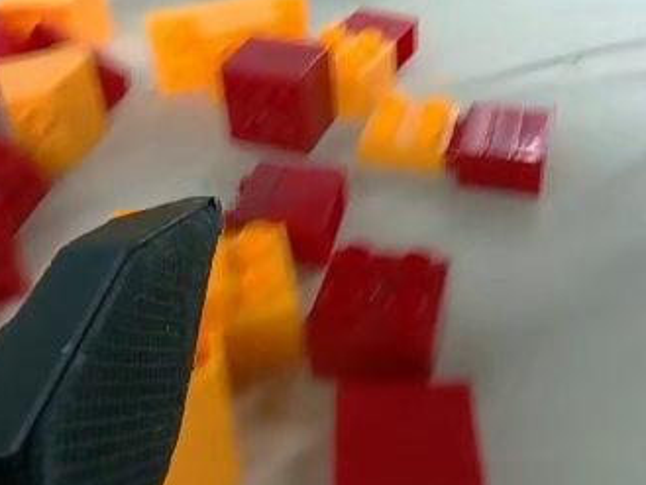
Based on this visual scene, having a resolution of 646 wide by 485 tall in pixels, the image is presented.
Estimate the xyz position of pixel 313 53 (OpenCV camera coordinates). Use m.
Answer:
(-0.003, -0.068, 0.278)

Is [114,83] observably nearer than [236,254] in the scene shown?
No

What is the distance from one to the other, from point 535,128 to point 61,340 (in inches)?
8.70

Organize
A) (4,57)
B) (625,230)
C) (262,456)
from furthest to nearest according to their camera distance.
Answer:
(4,57) > (625,230) > (262,456)

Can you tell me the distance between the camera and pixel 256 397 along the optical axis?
0.670 feet

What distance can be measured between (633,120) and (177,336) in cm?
24.7

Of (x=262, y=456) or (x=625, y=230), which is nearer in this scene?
(x=262, y=456)

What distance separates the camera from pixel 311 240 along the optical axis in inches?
9.23

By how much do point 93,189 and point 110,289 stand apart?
0.704 ft

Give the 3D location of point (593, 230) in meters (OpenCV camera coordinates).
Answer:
(0.087, -0.004, 0.242)

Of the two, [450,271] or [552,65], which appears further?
[552,65]

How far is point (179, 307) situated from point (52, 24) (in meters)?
0.270

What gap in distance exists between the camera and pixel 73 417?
0.066 meters

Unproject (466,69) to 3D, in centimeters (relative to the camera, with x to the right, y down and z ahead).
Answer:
(6.2, -7.5, 32.6)

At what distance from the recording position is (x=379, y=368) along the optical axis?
19.8 centimetres

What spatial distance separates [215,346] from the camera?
0.604 ft

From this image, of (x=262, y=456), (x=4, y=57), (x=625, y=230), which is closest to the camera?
(x=262, y=456)

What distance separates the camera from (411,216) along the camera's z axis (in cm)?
25.5

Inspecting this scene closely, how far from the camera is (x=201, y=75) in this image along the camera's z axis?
31.7 cm

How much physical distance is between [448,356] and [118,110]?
6.92 inches

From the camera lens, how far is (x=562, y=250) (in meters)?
0.237

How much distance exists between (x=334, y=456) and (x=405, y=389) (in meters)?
0.023

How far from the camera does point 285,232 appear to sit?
0.771 ft
